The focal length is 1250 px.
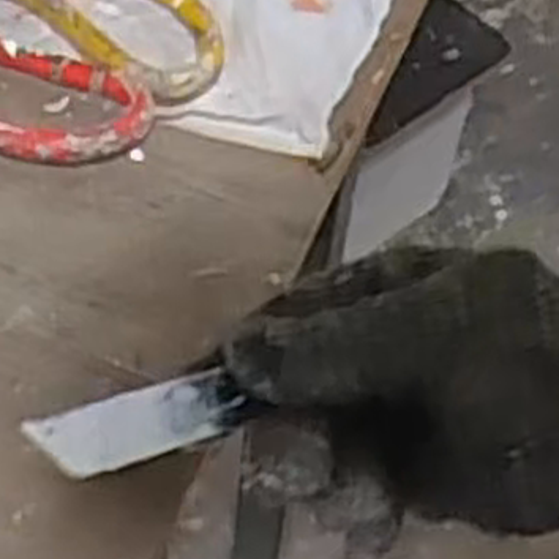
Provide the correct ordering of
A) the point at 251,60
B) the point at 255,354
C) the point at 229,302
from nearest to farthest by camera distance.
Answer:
1. the point at 255,354
2. the point at 229,302
3. the point at 251,60

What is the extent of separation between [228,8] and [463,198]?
41.31 inches

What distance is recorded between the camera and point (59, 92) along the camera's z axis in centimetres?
46.9

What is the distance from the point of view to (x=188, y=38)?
0.498 m

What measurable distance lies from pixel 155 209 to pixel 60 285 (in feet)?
0.152

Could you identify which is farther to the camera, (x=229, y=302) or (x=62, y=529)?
(x=229, y=302)

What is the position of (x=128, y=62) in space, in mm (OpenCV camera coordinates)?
(-57, -82, 468)

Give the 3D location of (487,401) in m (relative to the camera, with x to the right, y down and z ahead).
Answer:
(0.055, 0.032, 0.340)

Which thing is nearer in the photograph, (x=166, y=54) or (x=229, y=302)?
(x=229, y=302)

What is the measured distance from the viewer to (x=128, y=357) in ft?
1.326

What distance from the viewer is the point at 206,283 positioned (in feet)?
1.403

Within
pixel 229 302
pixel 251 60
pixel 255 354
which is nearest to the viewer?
pixel 255 354

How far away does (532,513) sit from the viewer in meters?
0.360

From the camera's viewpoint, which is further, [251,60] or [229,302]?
[251,60]

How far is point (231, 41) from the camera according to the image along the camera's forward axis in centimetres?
49.3

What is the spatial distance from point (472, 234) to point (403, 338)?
1187 millimetres

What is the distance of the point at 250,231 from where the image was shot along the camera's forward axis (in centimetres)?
44.1

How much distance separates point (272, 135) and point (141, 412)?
6.61 inches

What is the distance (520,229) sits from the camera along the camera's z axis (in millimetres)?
1516

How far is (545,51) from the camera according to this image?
1.636 m

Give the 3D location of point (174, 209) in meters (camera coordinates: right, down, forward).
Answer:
(-0.038, -0.025, 0.444)

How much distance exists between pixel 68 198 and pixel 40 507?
4.69 inches

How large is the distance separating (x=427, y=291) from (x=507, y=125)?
1.281 meters
